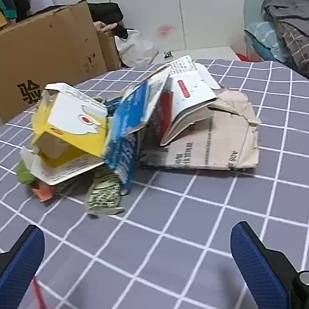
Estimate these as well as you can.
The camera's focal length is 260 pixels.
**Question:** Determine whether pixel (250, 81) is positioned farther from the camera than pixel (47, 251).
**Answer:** Yes.

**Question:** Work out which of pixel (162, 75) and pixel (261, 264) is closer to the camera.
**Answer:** Pixel (261, 264).

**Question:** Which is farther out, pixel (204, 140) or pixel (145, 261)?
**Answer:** Pixel (204, 140).

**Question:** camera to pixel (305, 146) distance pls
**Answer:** 21.7 centimeters.

